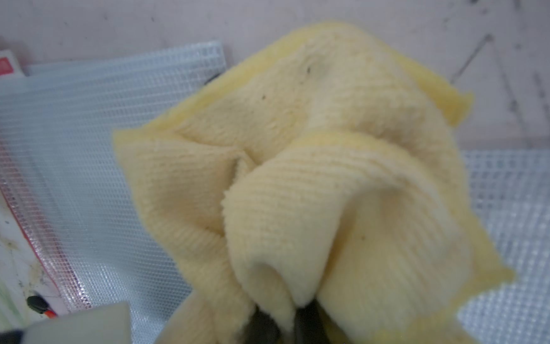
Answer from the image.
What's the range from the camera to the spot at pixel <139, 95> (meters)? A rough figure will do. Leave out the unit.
0.10

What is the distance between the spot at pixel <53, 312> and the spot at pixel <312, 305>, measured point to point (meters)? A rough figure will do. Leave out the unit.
0.28

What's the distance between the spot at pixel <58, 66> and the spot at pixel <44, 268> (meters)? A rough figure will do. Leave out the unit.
0.18

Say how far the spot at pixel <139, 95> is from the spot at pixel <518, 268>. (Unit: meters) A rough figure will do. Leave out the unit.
0.16

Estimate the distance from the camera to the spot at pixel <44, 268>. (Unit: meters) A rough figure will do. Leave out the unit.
0.19

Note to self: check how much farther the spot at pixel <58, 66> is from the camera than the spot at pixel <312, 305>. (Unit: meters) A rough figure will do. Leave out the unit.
0.03

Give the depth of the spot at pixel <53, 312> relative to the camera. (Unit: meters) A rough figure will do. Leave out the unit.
0.22

